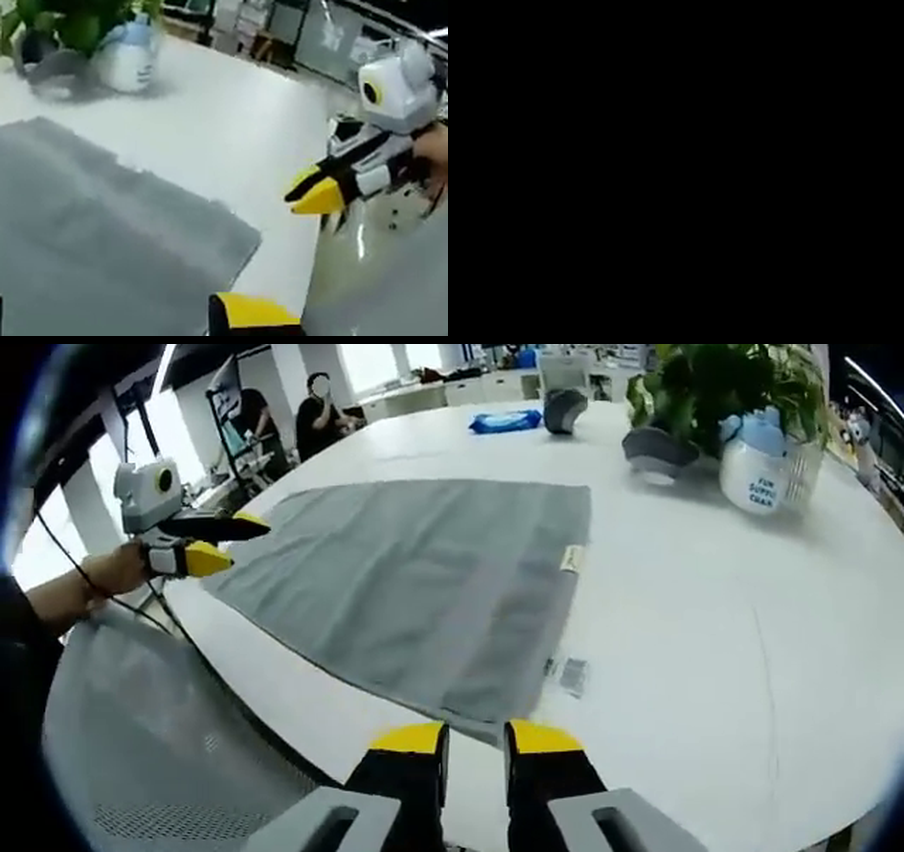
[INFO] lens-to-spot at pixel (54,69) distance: 49.0 cm.
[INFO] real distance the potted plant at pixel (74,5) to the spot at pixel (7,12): 15.2 cm.
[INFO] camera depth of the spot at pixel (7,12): 52.5 cm.
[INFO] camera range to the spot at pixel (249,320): 10.0 cm.
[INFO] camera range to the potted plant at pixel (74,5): 52.7 cm.
